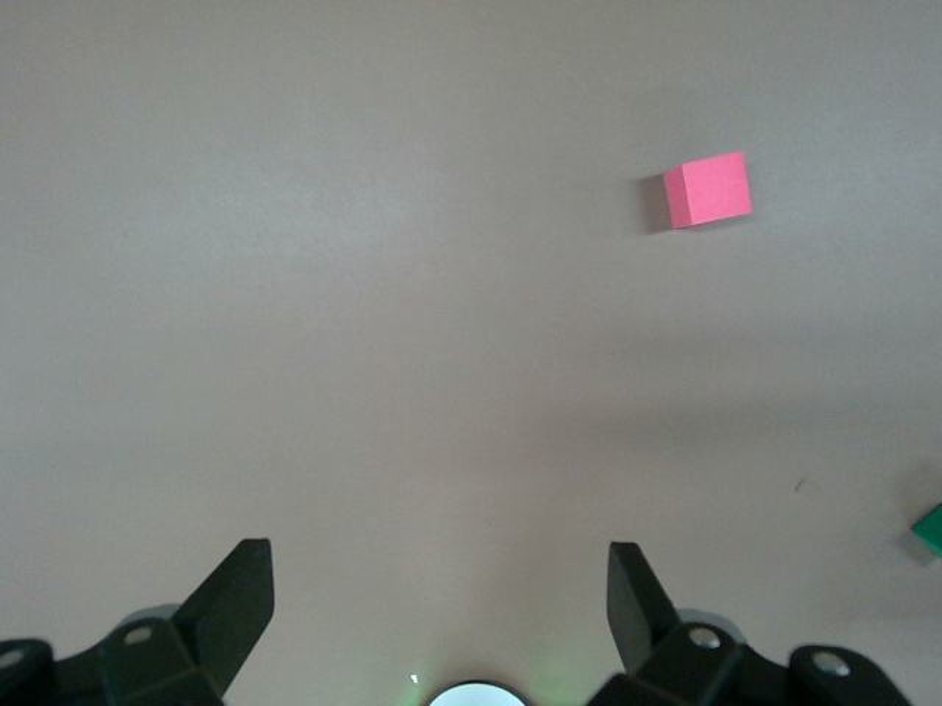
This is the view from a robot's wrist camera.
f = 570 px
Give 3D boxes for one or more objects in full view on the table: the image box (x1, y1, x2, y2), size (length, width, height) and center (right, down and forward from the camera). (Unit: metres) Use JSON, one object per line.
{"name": "pink cube", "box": [664, 151, 752, 228], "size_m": [0.070, 0.059, 0.060], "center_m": [0.235, -0.162, 0.577]}

